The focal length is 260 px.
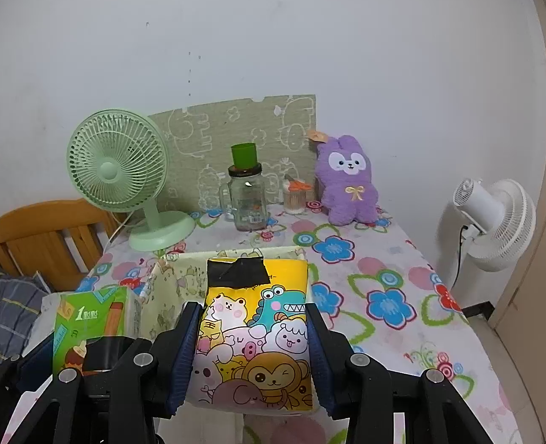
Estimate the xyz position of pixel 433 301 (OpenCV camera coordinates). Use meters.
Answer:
(0.257, 0.118, 0.343)

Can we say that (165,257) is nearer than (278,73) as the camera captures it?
Yes

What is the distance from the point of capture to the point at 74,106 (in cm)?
51.4

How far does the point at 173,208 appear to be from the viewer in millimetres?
691

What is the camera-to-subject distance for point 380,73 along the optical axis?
1.807 ft

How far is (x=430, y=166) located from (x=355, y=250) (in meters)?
0.431

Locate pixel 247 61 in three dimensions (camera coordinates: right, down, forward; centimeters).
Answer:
(-5.2, -38.0, 53.0)

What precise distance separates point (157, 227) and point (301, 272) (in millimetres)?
536

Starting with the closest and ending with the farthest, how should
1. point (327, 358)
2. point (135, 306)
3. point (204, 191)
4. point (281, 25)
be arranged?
point (327, 358)
point (135, 306)
point (281, 25)
point (204, 191)

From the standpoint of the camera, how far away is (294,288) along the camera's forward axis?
11.3 cm

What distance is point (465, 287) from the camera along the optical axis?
934 millimetres

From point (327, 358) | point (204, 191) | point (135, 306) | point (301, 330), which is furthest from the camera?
point (204, 191)

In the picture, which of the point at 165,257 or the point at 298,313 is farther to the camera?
the point at 165,257

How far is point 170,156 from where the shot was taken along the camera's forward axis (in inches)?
24.55

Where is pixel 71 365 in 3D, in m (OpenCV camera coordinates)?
(-0.101, 0.071, 0.087)

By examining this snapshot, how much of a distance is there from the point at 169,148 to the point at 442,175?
0.793 metres

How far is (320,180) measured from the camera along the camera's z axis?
0.599 m

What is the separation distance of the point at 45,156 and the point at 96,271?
45.5 centimetres

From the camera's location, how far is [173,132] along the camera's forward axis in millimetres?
596

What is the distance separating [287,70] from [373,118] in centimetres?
24.8

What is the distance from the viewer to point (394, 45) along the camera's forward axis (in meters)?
0.510

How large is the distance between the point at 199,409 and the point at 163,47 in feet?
2.306
